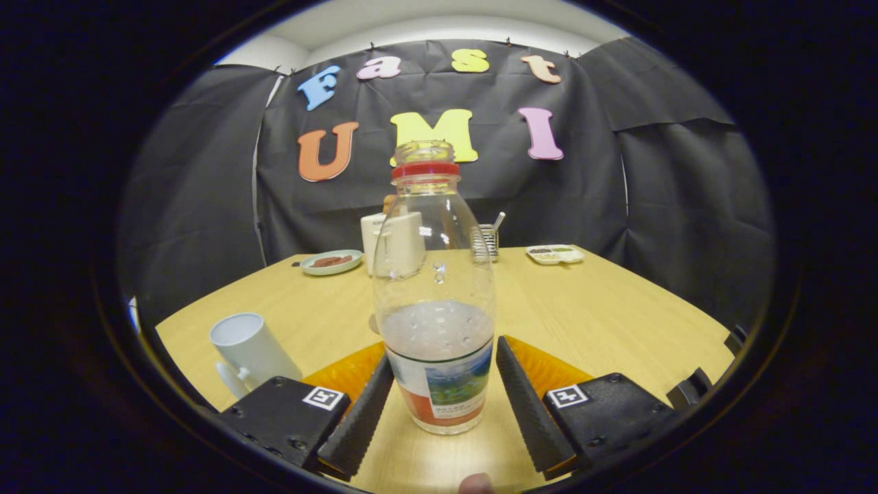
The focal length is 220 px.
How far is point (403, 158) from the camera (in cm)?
9.8
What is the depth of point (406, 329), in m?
0.099
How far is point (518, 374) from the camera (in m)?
0.098
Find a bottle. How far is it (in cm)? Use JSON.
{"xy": [434, 276], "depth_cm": 9.6}
